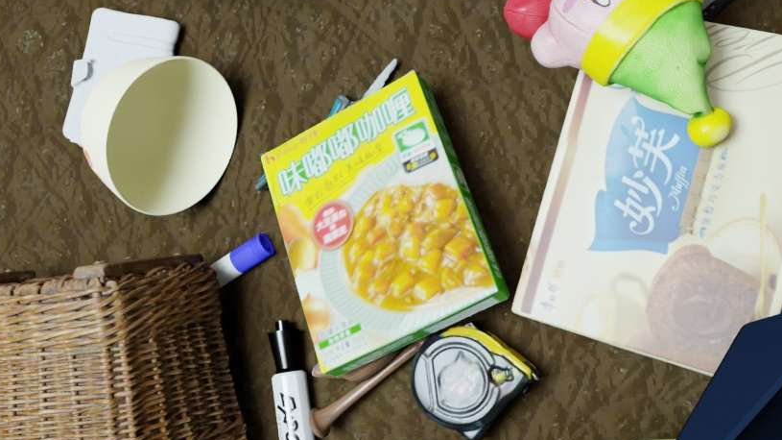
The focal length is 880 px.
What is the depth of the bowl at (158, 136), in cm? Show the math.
Endpoints: (159, 57), (158, 215)
Actual size ≈ 11.8 cm
Size in pixels = √((159 − 158)² + (215 − 57)²) = 158 px
Depth = focal length × actual size / size in pixels = 880 × 11.8 / 158 = 65.7 cm
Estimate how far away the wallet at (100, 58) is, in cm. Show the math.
Endpoints: (129, 13), (79, 145)
Actual size ≈ 11.4 cm
Size in pixels = √((129 − 79)² + (145 − 13)²) = 141 px
Depth = focal length × actual size / size in pixels = 880 × 11.4 / 141 = 71.1 cm
